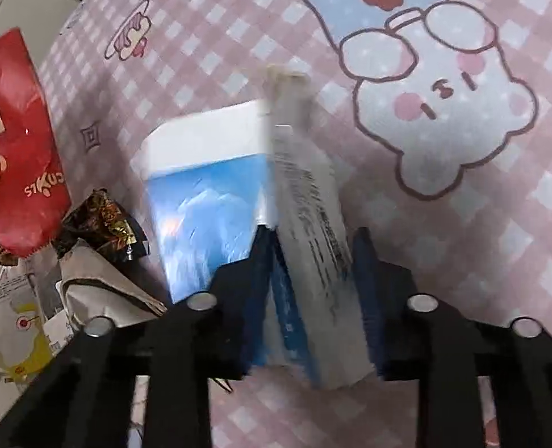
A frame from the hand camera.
<question>Give the depth of the point at x=498, y=102 relative to the camera.</question>
<answer>10.9cm.</answer>
<question>Guess how far the point at x=305, y=271 is from the lens.</question>
<answer>11.4cm.</answer>
<question>i need the depth for the point at x=103, y=92</question>
<answer>21.6cm.</answer>
<question>Relative to the point at x=370, y=83, how far back does the point at x=155, y=112 sit?</question>
<answer>5.4cm.</answer>
<question>Give the depth of the point at x=515, y=146 relative to the camera.</question>
<answer>10.7cm.</answer>
<question>How far from the camera would you say the point at x=280, y=270 is?</question>
<answer>11.5cm.</answer>
